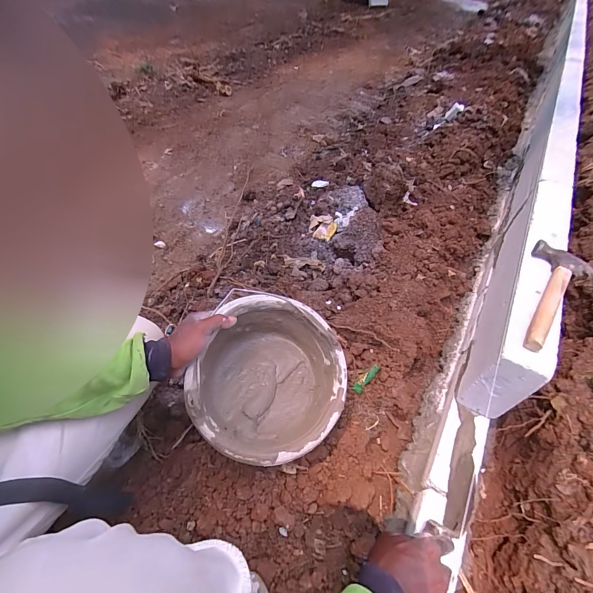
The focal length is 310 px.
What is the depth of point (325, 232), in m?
1.03
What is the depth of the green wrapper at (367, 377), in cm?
65.4
